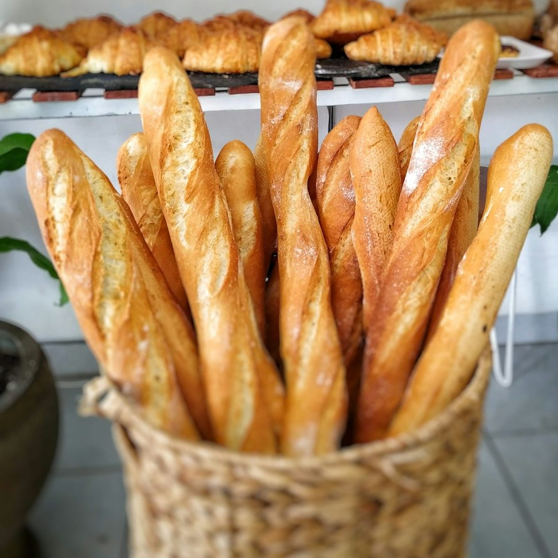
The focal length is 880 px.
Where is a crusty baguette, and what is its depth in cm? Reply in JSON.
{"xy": [300, 241], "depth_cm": 78.3}
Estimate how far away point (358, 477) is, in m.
0.540
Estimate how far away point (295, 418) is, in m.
0.645
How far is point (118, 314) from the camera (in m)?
0.678
